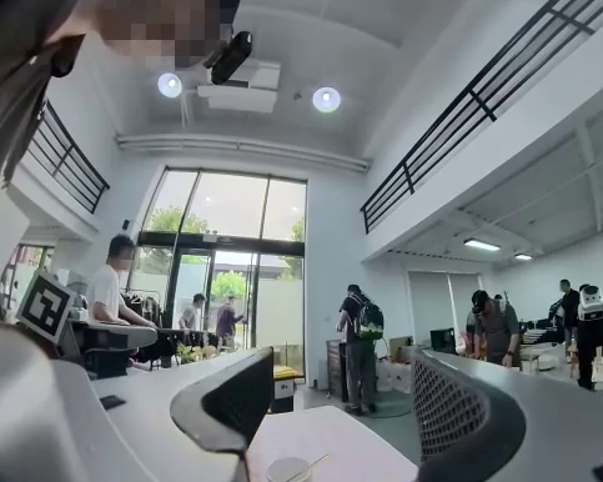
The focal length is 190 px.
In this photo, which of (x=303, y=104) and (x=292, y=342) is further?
(x=303, y=104)

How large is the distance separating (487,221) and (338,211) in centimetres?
288.6

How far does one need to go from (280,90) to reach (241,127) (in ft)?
4.119

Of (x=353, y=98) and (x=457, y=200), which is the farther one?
(x=353, y=98)

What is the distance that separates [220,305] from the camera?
325.9 cm

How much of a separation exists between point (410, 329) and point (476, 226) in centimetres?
236.2

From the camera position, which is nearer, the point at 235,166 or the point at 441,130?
the point at 441,130

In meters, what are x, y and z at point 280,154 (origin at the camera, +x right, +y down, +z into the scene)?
(-0.500, -1.896, 4.065)

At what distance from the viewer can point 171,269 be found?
3.291m

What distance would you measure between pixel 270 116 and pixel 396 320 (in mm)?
5206

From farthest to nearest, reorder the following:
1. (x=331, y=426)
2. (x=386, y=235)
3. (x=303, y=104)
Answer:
(x=303, y=104) → (x=386, y=235) → (x=331, y=426)

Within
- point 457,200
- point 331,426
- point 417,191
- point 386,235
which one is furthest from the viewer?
point 386,235

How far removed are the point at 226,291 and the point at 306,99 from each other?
163.72 inches

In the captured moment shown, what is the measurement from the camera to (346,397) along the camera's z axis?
201.8cm

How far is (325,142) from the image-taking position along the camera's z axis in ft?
14.205

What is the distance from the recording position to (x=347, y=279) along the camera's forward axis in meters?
3.477

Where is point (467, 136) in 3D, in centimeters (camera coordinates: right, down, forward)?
(189.8, -133.5, 159.9)

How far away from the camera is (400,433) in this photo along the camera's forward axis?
41.66 inches

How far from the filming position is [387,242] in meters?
2.861

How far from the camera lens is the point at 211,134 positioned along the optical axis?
4.012 m

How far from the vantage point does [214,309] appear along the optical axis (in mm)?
3219

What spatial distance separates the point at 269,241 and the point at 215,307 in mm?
1578

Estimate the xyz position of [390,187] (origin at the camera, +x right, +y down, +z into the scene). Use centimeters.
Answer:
(152.8, -97.3, 305.9)
